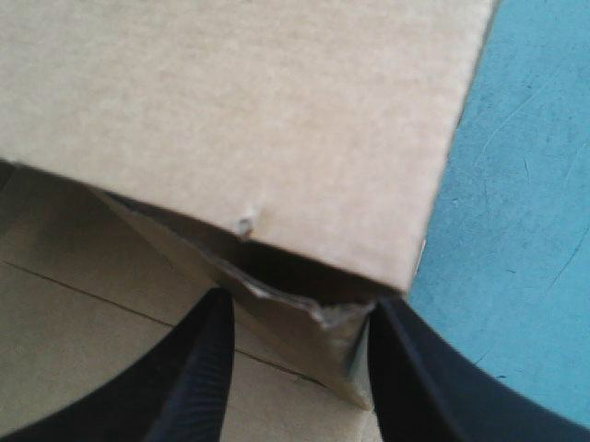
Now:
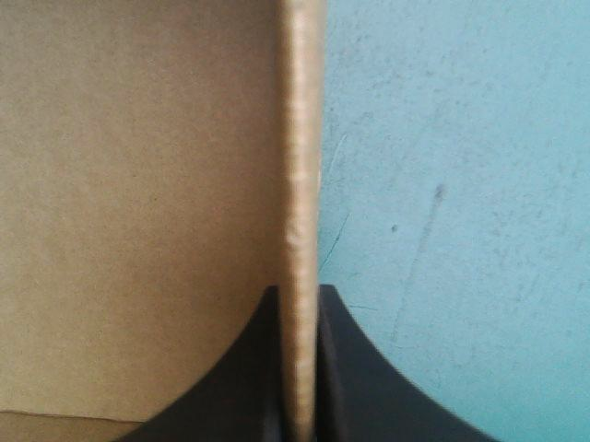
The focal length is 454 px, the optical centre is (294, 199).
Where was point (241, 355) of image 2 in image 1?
on the gripper
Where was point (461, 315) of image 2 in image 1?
out of view
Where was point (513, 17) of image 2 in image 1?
out of view
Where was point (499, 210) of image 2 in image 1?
out of view
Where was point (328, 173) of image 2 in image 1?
[566, 181]
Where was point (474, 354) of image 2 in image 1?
out of view
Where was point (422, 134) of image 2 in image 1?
out of view
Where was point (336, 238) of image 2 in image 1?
[574, 253]
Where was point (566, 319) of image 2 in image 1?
out of view
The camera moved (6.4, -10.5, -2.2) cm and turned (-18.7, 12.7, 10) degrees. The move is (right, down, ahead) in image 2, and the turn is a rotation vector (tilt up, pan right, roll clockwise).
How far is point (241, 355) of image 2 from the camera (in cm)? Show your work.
In image 1: it moves with the camera, so can't triangulate
Depth ≈ 8.4 cm
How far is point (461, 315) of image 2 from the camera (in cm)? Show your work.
In image 1: out of view, so can't triangulate
Depth ≈ 30.0 cm
